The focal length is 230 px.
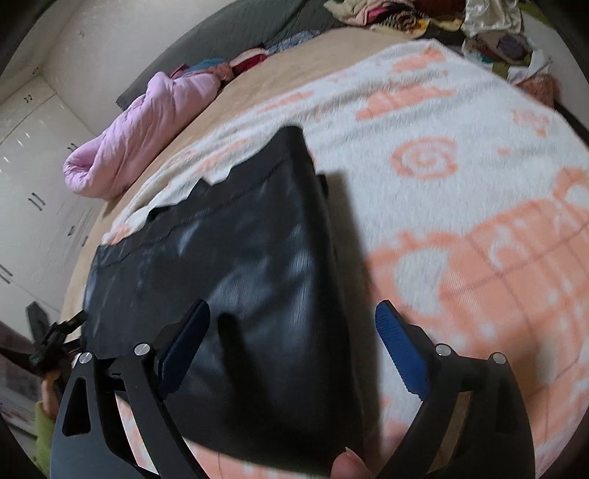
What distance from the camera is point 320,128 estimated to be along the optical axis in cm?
26.2

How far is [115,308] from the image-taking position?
20.6 cm

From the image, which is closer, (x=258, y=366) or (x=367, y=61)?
(x=258, y=366)

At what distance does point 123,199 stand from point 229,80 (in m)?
0.909

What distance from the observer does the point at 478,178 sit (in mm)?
127

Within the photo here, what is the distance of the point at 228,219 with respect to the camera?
0.171 metres

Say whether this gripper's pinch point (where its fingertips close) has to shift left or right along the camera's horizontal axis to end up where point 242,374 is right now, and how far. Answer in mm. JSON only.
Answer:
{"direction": "left", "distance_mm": 29}

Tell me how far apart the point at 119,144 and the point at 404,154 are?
103.7cm

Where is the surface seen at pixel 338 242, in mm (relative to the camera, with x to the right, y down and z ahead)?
(33, 0, 165)

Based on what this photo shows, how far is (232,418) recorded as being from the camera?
92 millimetres

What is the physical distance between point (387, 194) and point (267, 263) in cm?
10.7

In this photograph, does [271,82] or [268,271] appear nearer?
[268,271]

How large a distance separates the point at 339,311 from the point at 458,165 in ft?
0.505

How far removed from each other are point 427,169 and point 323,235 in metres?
0.113

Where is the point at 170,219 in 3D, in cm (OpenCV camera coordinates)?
(-13.5, -2.6, 22.3)

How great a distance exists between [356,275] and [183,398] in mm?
143

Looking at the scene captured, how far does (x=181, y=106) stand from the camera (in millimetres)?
786

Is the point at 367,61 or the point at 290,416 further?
the point at 367,61

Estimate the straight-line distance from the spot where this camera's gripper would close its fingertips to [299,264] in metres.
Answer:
0.025

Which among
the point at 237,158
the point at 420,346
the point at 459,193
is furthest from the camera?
the point at 237,158

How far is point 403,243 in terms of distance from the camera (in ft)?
0.454

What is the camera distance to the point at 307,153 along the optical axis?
0.172 meters

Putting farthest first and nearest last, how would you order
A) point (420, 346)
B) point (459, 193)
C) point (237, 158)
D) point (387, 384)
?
point (237, 158) > point (459, 193) > point (387, 384) > point (420, 346)

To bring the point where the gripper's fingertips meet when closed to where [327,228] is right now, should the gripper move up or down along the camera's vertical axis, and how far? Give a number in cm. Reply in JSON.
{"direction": "up", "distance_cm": 4.5}

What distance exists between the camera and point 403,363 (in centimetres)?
7.7

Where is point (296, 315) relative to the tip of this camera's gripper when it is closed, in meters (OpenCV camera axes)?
(0.000, 0.001, -0.019)

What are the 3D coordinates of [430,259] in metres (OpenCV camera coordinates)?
(0.086, 0.011, 0.123)
